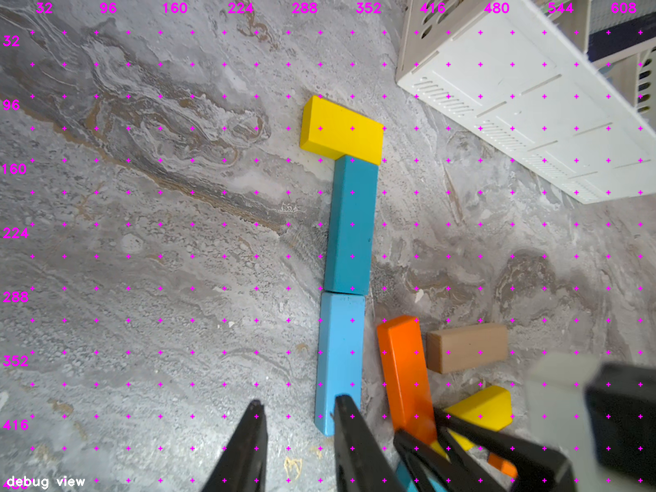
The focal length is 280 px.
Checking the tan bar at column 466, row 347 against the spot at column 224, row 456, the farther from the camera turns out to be the tan bar at column 466, row 347.
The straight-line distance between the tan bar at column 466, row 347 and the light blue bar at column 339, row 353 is one hundred twenty-six millimetres.
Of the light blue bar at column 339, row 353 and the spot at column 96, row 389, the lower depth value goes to the spot at column 96, row 389.
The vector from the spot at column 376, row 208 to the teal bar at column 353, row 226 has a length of forty millimetres.
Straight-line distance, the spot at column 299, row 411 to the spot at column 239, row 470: one hundred thirty-four millimetres.
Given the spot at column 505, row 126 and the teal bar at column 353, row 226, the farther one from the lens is the spot at column 505, row 126.
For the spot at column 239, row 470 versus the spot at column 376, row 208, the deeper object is the spot at column 376, row 208.
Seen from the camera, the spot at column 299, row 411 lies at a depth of one hundred eighty-three millimetres.
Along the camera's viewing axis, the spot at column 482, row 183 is two hundred ninety millimetres out.
